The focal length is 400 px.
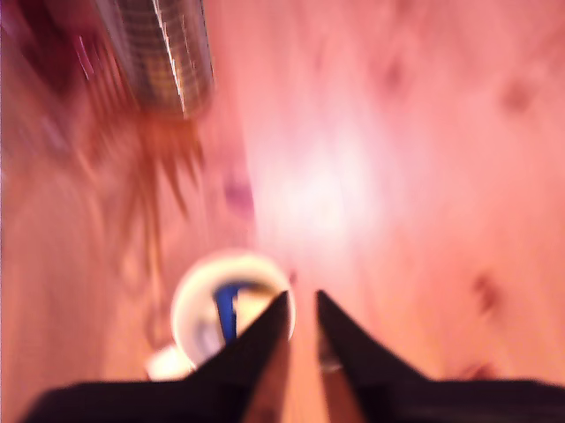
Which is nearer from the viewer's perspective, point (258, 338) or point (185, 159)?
point (258, 338)

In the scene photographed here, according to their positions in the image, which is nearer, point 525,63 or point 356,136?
point 356,136

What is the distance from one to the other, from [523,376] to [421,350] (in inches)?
3.36

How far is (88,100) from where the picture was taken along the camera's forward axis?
383mm

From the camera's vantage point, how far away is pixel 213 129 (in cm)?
38.0

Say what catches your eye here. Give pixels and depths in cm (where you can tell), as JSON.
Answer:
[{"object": "blue coffee capsule", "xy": [228, 311], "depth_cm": 29.3}, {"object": "coffee cup", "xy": [190, 294], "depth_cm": 26.9}, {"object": "wire holder", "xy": [164, 53]}]

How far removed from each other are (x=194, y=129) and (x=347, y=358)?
13.04 inches

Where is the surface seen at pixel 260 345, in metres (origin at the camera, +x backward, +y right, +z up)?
(-0.092, -0.006, -0.030)

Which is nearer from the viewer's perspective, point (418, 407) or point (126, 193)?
point (418, 407)

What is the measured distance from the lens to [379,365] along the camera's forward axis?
81mm

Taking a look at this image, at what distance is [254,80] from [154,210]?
0.534ft

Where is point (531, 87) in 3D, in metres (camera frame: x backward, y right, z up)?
(-0.412, 0.253, 0.131)

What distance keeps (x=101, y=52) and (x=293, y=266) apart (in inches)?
11.26

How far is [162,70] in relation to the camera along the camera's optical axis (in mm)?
331

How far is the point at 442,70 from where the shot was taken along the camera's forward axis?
413mm

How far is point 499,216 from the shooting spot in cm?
36.8

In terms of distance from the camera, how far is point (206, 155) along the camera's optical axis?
37.2 cm

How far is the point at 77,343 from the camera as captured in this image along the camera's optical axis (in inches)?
12.48
